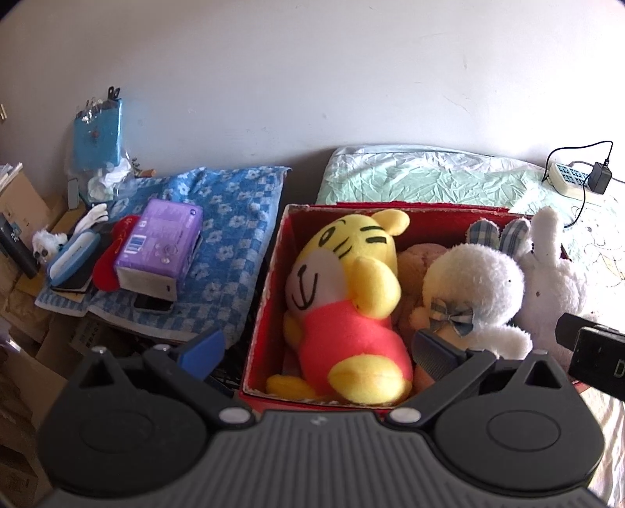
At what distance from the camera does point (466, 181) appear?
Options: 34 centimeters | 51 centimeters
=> 51 centimeters
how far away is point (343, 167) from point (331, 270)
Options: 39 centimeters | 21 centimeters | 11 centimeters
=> 39 centimeters
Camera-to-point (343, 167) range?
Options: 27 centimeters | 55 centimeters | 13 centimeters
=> 55 centimeters
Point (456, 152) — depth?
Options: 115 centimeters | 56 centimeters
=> 56 centimeters
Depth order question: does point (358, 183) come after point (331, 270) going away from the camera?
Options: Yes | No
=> Yes
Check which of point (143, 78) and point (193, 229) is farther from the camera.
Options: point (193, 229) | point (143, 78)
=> point (143, 78)
